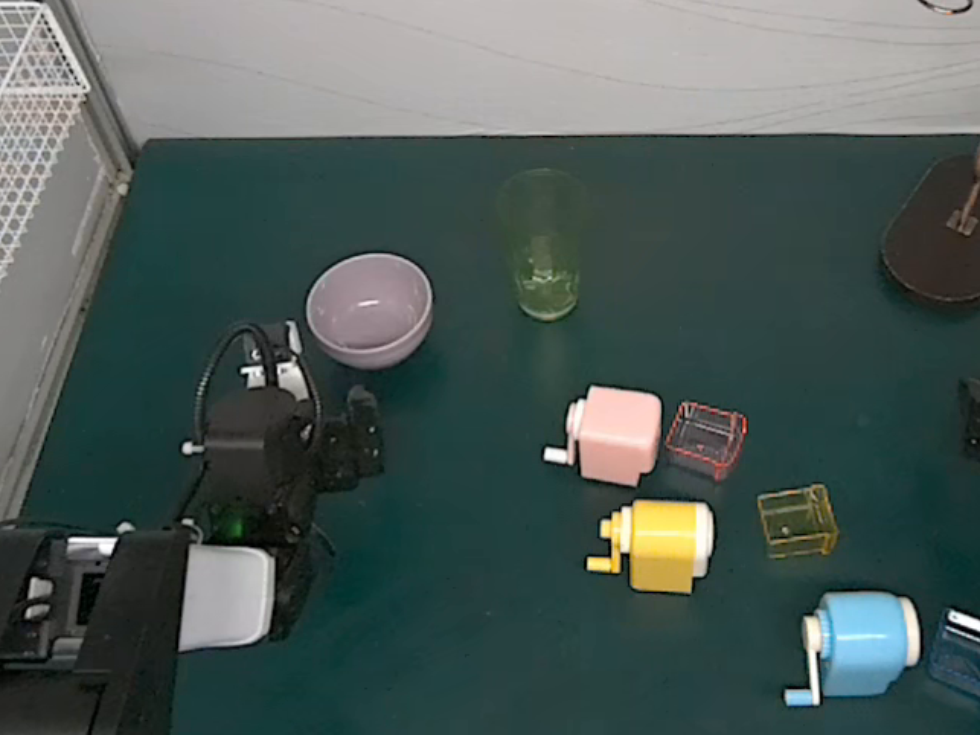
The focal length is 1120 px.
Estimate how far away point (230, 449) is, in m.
0.726
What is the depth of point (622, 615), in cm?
90.5
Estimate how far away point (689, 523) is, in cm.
85.9
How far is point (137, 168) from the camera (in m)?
1.246
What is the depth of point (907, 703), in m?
0.864
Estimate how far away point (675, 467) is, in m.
0.996
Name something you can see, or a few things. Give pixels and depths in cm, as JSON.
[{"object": "yellow transparent tray", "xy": [807, 516], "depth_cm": 96.6}, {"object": "copper glass holder stand", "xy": [967, 223], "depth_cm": 114.4}, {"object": "green glass tumbler", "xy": [546, 244], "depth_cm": 101.5}, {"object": "lilac ceramic bowl", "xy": [372, 308], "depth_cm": 104.7}, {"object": "red transparent tray", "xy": [710, 447], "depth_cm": 99.5}]
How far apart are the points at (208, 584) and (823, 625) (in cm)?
44.4
